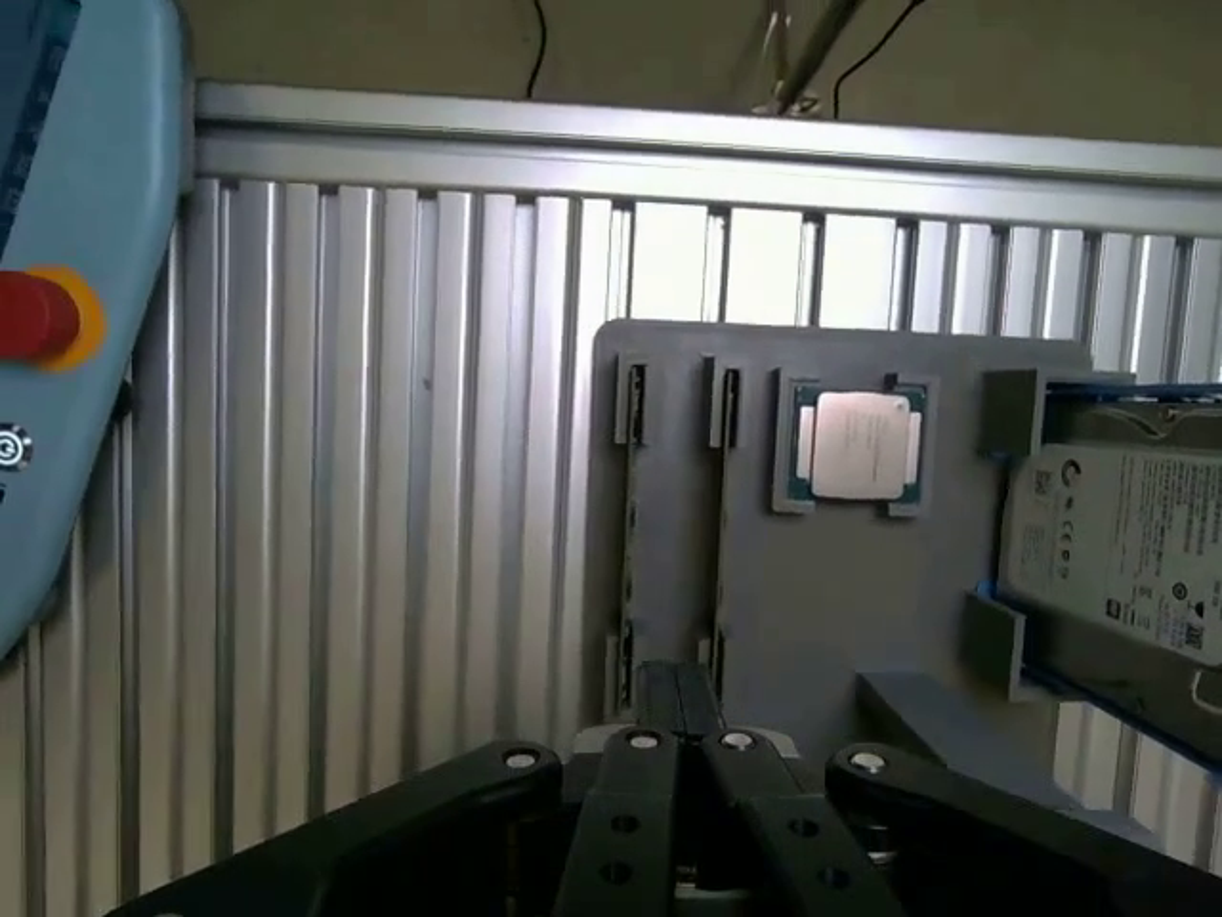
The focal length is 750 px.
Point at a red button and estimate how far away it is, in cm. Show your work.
Pixel: (41, 319)
Edges: (40, 277), (40, 360)
Size in the image = 360 - 277 = 83 px
Actual size ≈ 2.7 cm
Distance from the camera = focal length × actual size / size in the image = 750 × 2.7 / 83 = 24.4 cm
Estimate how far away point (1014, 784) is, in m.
0.217
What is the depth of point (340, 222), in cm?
30.6
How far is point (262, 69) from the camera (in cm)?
110.4
